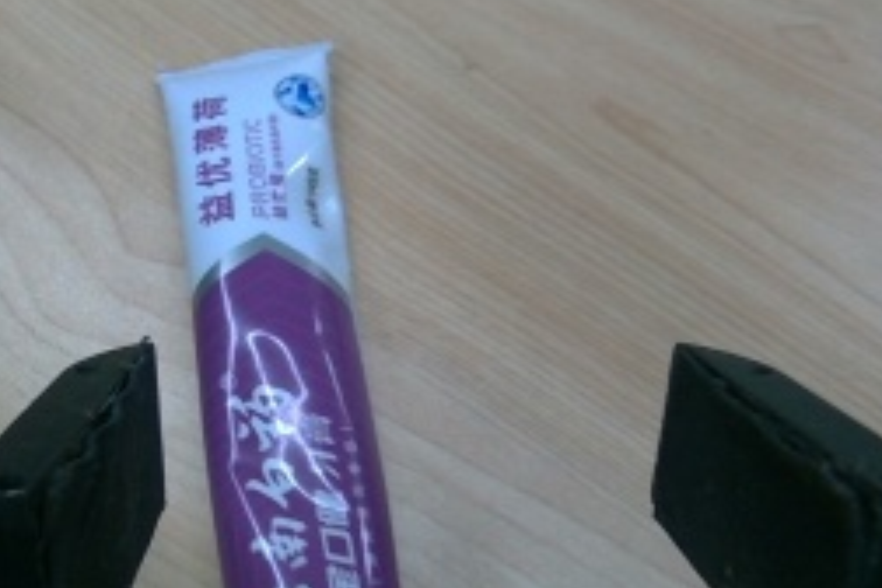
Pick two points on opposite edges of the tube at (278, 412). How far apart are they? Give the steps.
Actual size ~ 3.3 cm
Endpoints: (204, 422), (368, 402)
Size in pixels = sqrt((368 - 204)**2 + (422 - 402)**2) = 165 px
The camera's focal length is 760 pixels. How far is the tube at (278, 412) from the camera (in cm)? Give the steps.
Distance = focal length * actual size / size in pixels = 760 * 3.3 / 165 = 15.2 cm
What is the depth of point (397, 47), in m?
0.209
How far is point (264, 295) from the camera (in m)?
0.159
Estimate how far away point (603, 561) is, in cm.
16.2
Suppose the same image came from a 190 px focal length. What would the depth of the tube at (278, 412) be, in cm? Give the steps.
Distance = focal length * actual size / size in pixels = 190 * 3.3 / 165 = 3.8 cm
